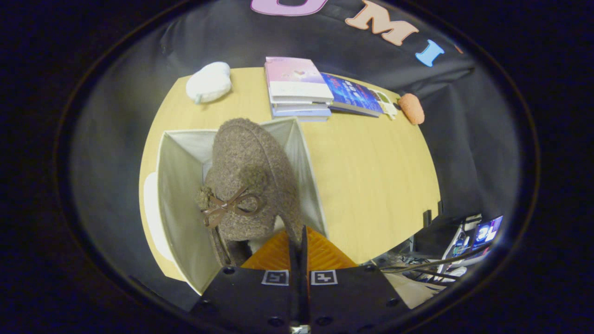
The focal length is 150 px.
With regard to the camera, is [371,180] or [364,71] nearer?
[371,180]

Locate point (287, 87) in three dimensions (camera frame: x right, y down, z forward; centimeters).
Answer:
(-3.4, -24.0, 31.6)

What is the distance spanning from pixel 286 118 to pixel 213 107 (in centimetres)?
30.6

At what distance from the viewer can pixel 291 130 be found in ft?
0.692

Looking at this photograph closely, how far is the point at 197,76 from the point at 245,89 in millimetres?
175

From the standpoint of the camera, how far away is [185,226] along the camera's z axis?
154mm

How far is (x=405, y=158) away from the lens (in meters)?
0.500

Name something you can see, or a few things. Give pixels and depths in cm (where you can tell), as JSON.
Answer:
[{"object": "round light wooden table", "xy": [371, 176], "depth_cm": 40.9}, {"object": "thin brown bow", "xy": [233, 203]}, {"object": "open grey fabric storage box", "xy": [179, 185], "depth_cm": 16.7}]

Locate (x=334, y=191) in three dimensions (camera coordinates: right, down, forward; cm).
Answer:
(8.2, 5.1, 36.0)

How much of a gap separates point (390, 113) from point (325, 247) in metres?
0.696

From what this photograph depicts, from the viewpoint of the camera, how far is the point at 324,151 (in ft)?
1.280

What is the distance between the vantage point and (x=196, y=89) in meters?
0.279

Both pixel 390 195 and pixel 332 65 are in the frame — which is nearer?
pixel 390 195

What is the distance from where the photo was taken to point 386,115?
0.562 meters

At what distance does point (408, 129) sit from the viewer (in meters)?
0.597

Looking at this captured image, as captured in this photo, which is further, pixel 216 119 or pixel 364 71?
pixel 364 71

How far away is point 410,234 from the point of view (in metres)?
0.395

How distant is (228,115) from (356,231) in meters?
0.483
